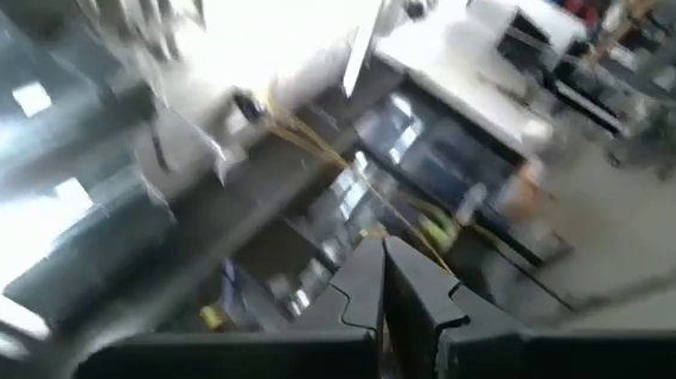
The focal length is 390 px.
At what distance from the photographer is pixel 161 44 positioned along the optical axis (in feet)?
8.877

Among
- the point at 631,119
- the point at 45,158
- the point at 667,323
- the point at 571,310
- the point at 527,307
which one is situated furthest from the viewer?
the point at 631,119

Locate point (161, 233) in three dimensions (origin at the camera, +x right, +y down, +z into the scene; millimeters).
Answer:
(-1692, 428, 3757)

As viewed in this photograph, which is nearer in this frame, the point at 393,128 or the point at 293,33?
the point at 293,33

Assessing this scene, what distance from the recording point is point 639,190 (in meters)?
2.759

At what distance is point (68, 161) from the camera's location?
2778mm

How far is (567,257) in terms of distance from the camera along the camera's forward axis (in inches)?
117.74

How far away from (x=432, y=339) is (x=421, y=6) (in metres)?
4.745

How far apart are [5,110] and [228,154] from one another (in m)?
1.794

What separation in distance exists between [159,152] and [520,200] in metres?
3.720

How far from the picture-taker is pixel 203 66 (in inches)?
120.31

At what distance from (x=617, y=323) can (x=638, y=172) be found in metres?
1.570

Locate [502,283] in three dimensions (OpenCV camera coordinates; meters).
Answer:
(1.640, 0.940, 3.778)

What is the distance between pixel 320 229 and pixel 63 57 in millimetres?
2496

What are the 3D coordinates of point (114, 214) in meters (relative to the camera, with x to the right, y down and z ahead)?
(-1.872, 0.214, 3.277)

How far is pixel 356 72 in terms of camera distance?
440.1 cm

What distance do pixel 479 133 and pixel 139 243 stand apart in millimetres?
3791

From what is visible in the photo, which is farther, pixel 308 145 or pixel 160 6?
pixel 308 145

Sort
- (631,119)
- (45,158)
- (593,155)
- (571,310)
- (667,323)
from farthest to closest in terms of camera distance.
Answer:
1. (593,155)
2. (631,119)
3. (45,158)
4. (571,310)
5. (667,323)

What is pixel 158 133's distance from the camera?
124.13 inches

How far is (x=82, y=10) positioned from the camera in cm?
228.6

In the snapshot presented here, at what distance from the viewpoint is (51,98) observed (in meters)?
2.465

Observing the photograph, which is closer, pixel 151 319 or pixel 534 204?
pixel 151 319
